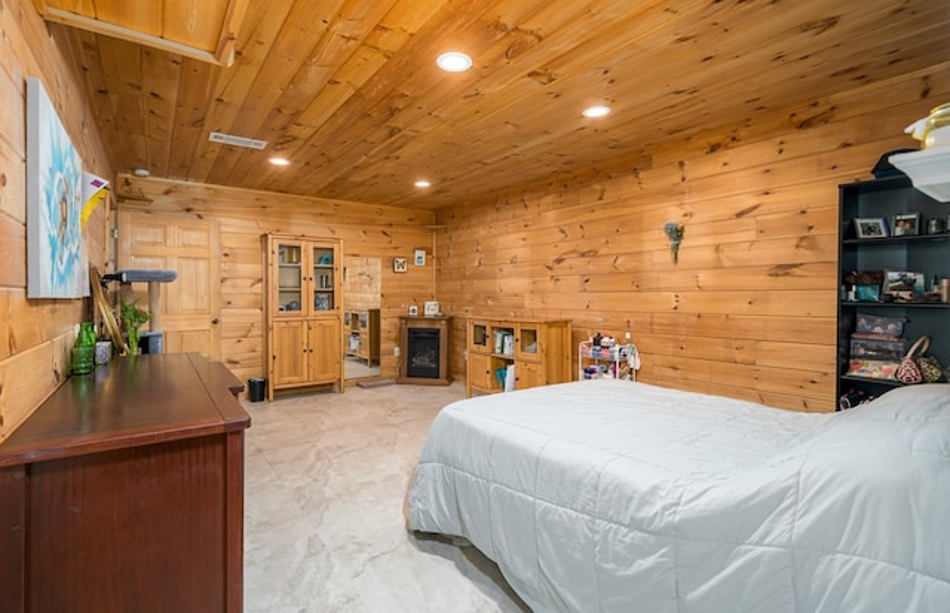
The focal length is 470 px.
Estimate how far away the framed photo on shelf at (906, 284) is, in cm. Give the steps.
Edges: (883, 283), (924, 284)
Real span ≈ 22.0 cm
Span in pixels = √((924 − 883)² + (284 − 283)²) = 41 px
Depth = focal length × real span / span in pixels = 470 × 22.0 / 41 = 252.2 cm
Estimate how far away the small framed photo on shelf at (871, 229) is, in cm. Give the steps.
Edges: (854, 228), (887, 227)
Real span ≈ 17.9 cm
Span in pixels = √((887 − 854)² + (228 − 227)²) = 33 px
Depth = focal length × real span / span in pixels = 470 × 17.9 / 33 = 254.9 cm
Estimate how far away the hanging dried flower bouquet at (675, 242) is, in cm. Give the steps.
Edges: (674, 221), (674, 263)
Real span ≈ 33.0 cm
Span in pixels = 263 − 221 = 42 px
Depth = focal length × real span / span in pixels = 470 × 33.0 / 42 = 369.3 cm
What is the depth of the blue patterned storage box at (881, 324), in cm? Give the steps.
Edges: (855, 322), (904, 327)
Real span ≈ 27.4 cm
Span in pixels = √((904 − 855)² + (327 − 322)²) = 49 px
Depth = focal length × real span / span in pixels = 470 × 27.4 / 49 = 262.8 cm
